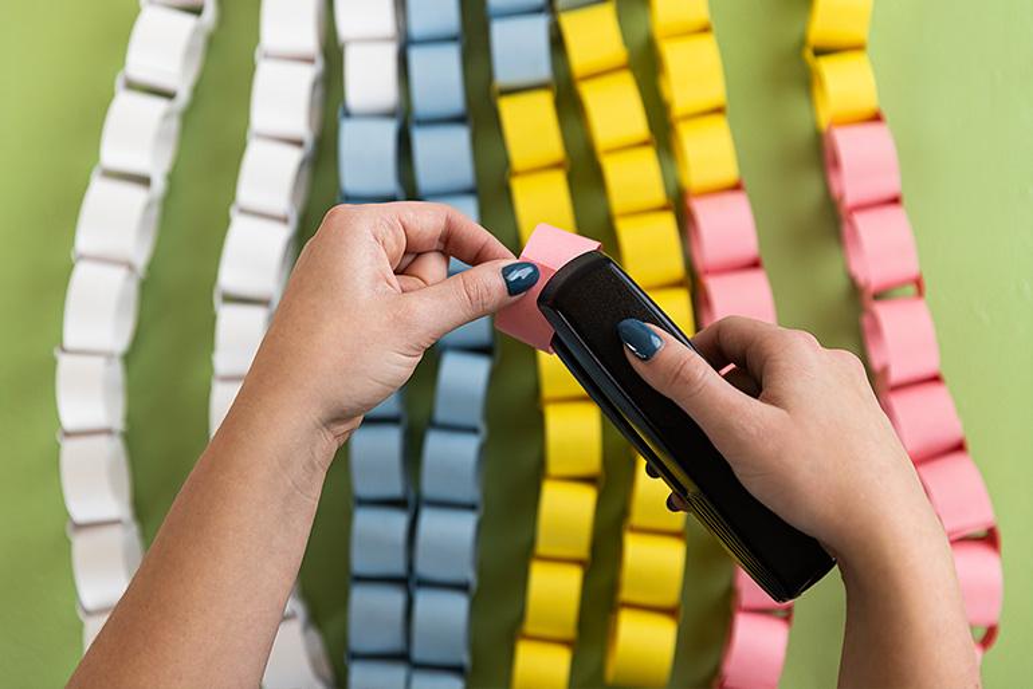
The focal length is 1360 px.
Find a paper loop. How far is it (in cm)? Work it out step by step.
Pixel: (99, 307)
Endpoints: (94, 353), (107, 263)
Span in pixels = sqrt((107 - 94)**2 + (353 - 263)**2) = 91 px
Physical span ~ 5.1 cm
Distance = focal length * physical span / span in pixels = 1360 * 5.1 / 91 = 76.2 cm
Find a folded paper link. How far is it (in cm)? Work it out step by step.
Pixel: (117, 221)
Endpoints: (113, 177), (121, 262)
Span in pixels = sqrt((121 - 113)**2 + (262 - 177)**2) = 85 px
Physical span ~ 4.7 cm
Distance = focal length * physical span / span in pixels = 1360 * 4.7 / 85 = 75.2 cm
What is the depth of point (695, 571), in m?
0.753
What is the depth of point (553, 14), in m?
0.753
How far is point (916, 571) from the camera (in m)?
0.487
